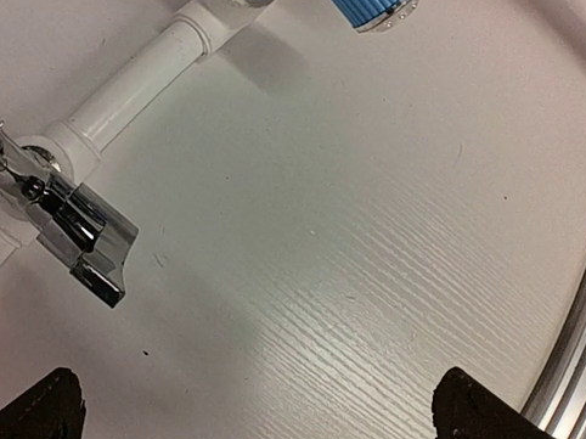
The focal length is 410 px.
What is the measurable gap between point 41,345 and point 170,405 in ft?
0.25

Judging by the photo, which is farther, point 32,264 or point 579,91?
point 579,91

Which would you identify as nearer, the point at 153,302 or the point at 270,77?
the point at 153,302

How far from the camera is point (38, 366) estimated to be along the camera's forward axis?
18.4 cm

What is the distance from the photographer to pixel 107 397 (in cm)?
19.0

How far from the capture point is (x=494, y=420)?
73 millimetres

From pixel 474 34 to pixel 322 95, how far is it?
0.16 meters

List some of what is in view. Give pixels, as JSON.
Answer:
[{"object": "grey faucet", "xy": [66, 219]}]

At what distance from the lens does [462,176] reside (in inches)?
10.40

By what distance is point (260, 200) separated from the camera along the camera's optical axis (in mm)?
230

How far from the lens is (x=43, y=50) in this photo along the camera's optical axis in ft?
0.71

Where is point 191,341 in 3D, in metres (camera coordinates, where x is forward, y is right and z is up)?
(0.206, -0.052, -0.064)

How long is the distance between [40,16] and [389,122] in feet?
0.82

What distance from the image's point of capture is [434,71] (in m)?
0.28

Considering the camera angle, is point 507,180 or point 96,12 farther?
point 507,180

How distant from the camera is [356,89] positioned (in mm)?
260

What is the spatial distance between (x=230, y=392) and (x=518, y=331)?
19.3 cm

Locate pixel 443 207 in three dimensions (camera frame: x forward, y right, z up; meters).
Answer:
(0.256, 0.097, 0.007)
